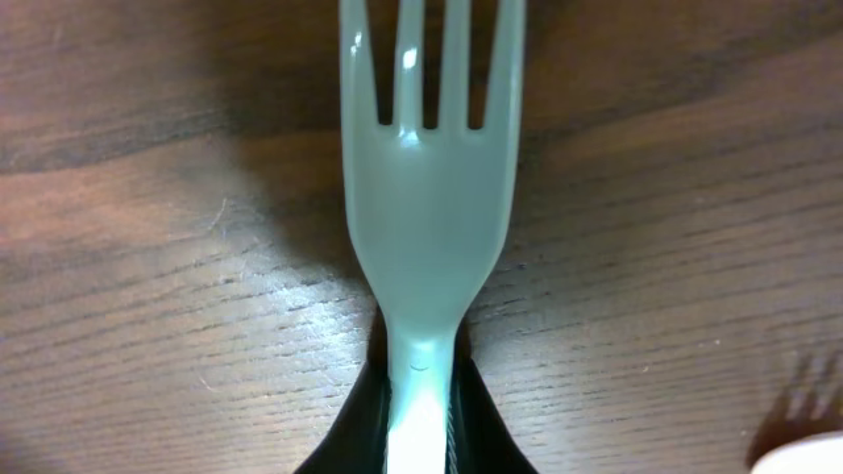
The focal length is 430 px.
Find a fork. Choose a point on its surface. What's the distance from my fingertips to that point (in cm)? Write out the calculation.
Where the fingertips would meet: pixel (416, 392), depth ≈ 9.5 cm
Fork: pixel (428, 178), depth ≈ 6.6 cm
Ahead = object depth - fingertip depth = 6.6 - 9.5 = -2.9 cm
Right of the fingertips ≈ 0.2 cm
Down from the fingertips ≈ -4.4 cm
Total distance = √(ahead² + right² + down²) = √((-2.9)² + 0.2² + (-4.4)²) = 5.3 cm
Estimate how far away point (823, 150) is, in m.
0.07
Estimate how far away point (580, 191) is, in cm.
7.0
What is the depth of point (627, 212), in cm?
7.2
